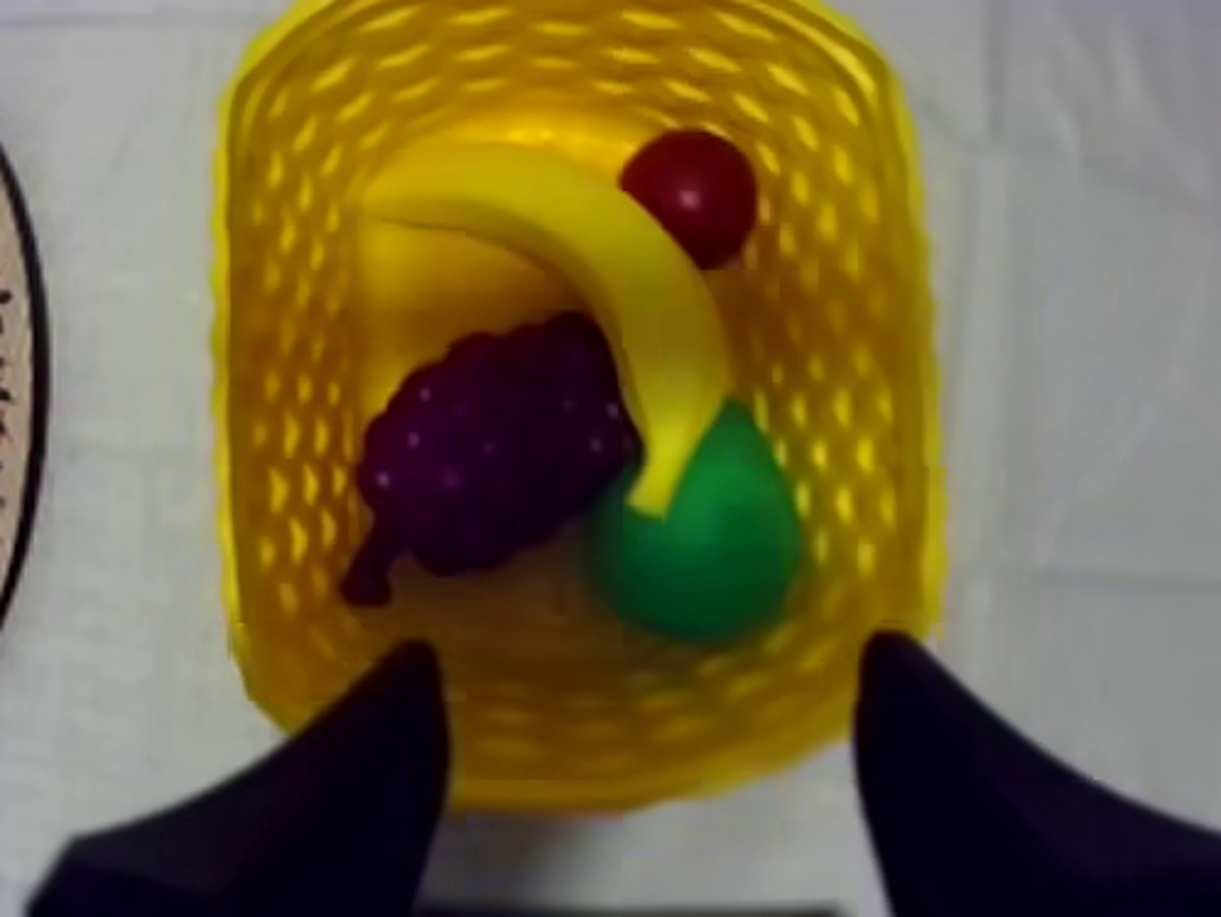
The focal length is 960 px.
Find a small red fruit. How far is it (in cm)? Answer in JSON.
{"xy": [690, 190], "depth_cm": 30.0}
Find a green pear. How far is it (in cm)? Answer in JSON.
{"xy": [699, 547], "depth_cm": 27.3}
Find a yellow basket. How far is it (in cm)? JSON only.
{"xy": [268, 364], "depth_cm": 22.8}
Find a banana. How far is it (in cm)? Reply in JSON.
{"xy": [599, 251], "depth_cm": 26.6}
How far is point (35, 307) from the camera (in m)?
0.272
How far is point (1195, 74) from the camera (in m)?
0.374
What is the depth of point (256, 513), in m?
0.214
